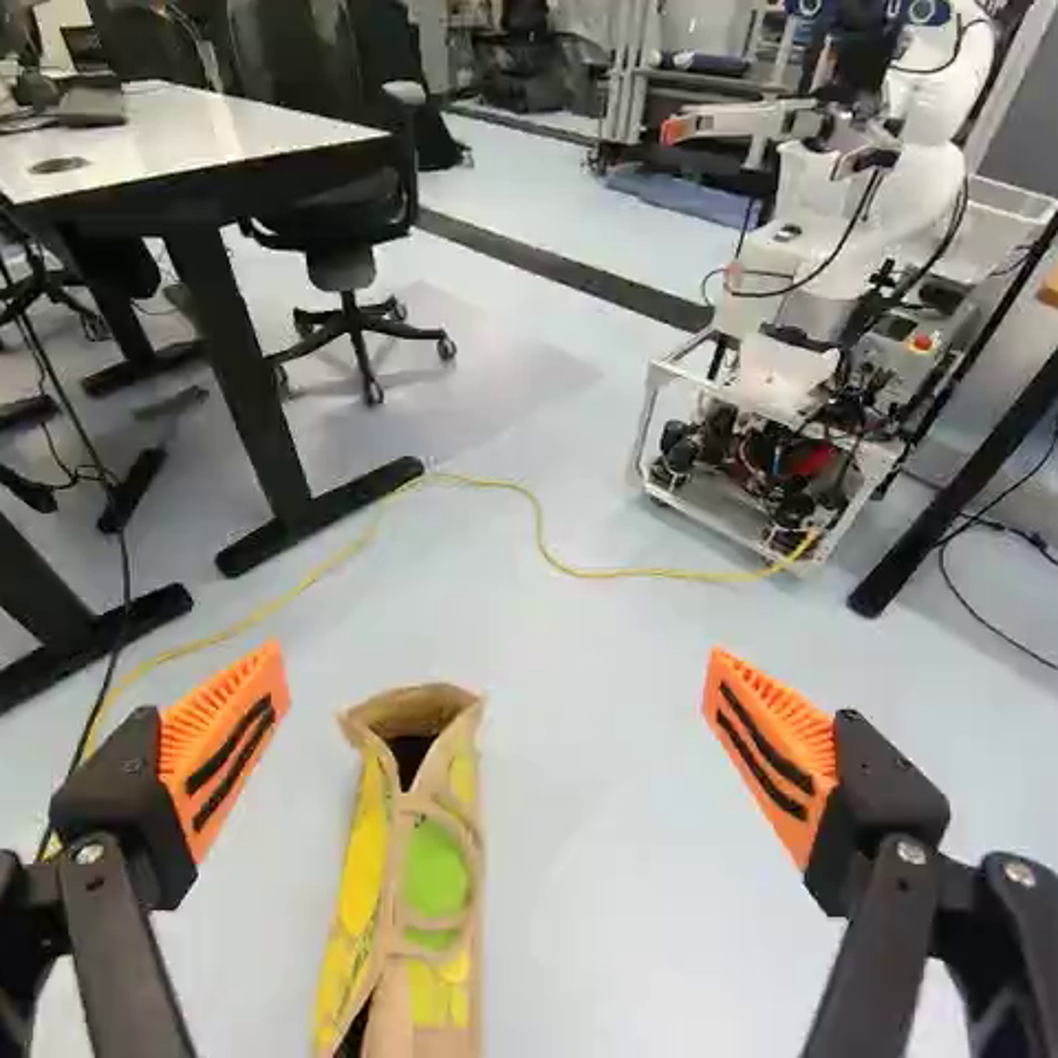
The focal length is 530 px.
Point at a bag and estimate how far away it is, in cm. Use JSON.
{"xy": [397, 986], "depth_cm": 53.8}
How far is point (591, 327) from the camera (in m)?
2.133
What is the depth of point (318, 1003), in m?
0.713
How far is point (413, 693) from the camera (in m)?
0.714
